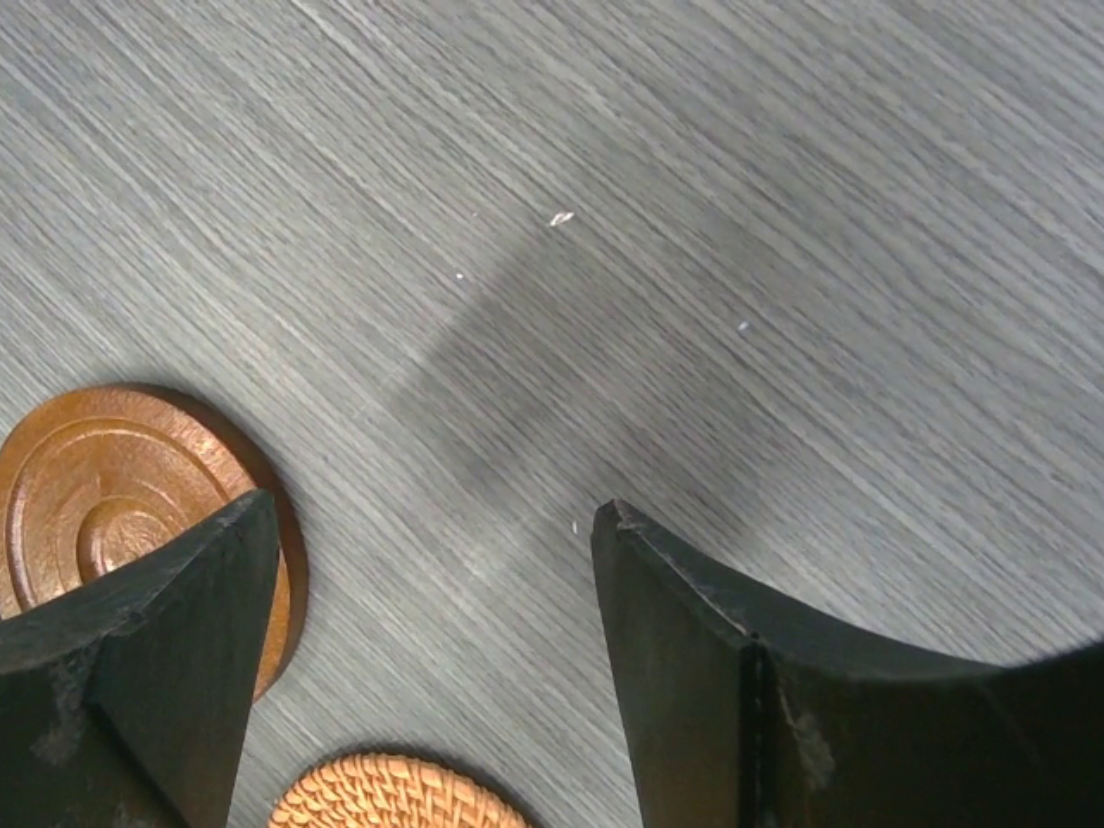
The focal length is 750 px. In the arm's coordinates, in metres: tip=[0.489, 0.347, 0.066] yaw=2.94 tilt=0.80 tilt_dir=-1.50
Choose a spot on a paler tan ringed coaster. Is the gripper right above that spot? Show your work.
Paler tan ringed coaster: pixel (373, 792)
Where the gripper would land: (482, 473)
Error right in the picture ≈ -0.032 m
Error up in the picture ≈ -0.094 m
Picture right, in the arm's axes = (cos(yaw), sin(yaw)) = (cos(2.94), sin(2.94)) = (-0.980, 0.200)
Picture up, in the arm's axes = (-sin(yaw), cos(yaw)) = (-0.200, -0.980)
Move = error right × picture right + error up × picture up = -0.032 × (-0.980, 0.200) + (-0.094) × (-0.200, -0.980) = (0.050, 0.086) m
New position = tip + move = (0.489, 0.347) + (0.050, 0.086) = (0.539, 0.433) m
Length of the move = √(0.050² + 0.086²) = 0.099 m
Lined up (within 0.02 m)? 0.099 ≥ 0.02, so no
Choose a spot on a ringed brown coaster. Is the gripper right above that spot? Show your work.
Ringed brown coaster: pixel (125, 461)
Where the gripper would land: (482, 473)
Error right in the picture ≈ -0.105 m
Error up in the picture ≈ -0.001 m
Picture right, in the arm's axes = (cos(yaw), sin(yaw)) = (cos(2.94), sin(2.94)) = (-0.980, 0.200)
Picture up, in the arm's axes = (-sin(yaw), cos(yaw)) = (-0.200, -0.980)
Move = error right × picture right + error up × picture up = -0.105 × (-0.980, 0.200) + (-0.001) × (-0.200, -0.980) = (0.103, -0.020) m
New position = tip + move = (0.489, 0.347) + (0.103, -0.020) = (0.592, 0.327) m
Length of the move = √(0.103² + (-0.020)²) = 0.105 m
Lined up (within 0.02 m)? 0.105 ≥ 0.02, so no
